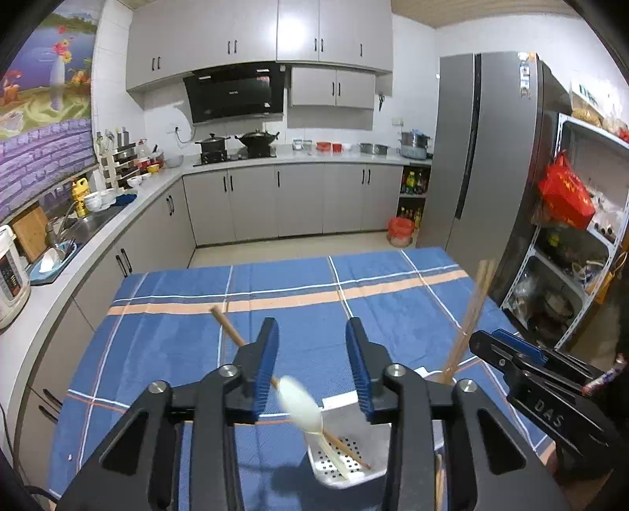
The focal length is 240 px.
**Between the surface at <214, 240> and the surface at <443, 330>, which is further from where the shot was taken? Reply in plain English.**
The surface at <214, 240> sits farther back.

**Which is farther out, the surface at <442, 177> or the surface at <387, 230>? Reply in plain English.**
The surface at <387, 230>.

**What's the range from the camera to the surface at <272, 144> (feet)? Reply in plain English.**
Roughly 7.2 ft.

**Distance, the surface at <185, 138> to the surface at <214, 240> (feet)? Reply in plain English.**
~3.7 ft

